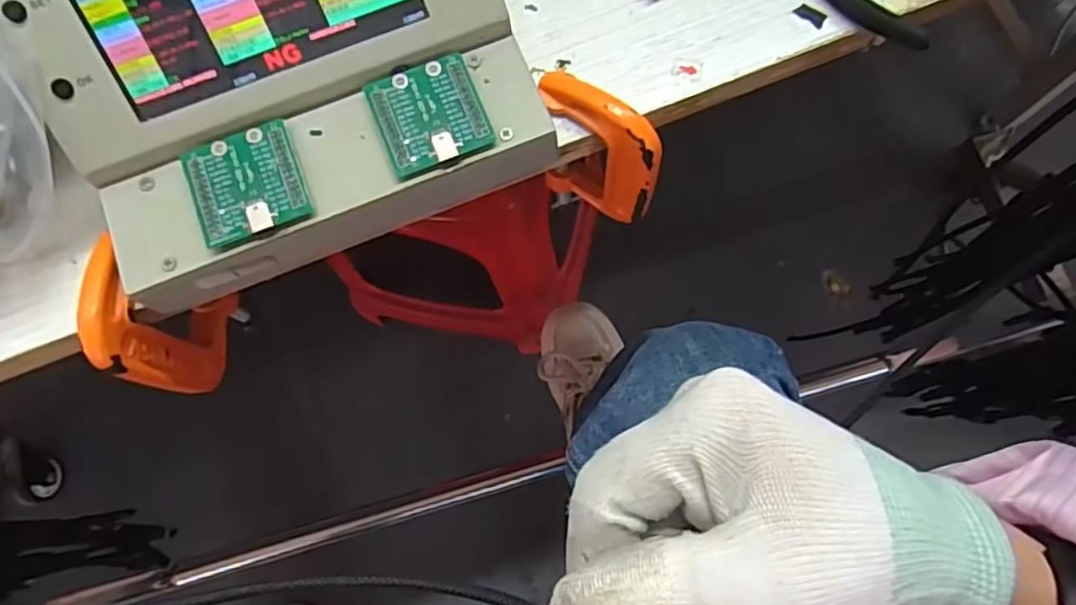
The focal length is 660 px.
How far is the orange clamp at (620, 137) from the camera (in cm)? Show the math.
Edges: (544, 72), (641, 217)
True size ≈ 7.9 cm
Size in the image = √((641 - 544)² + (217 - 72)²) = 174 px
Depth = focal length · true size / size in the image = 660 · 7.9 / 174 = 30.0 cm
